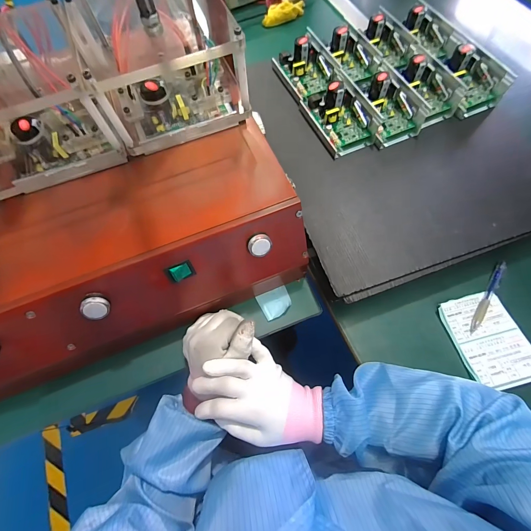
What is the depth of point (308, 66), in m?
0.492
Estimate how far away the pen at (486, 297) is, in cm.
43.3
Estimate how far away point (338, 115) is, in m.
0.444
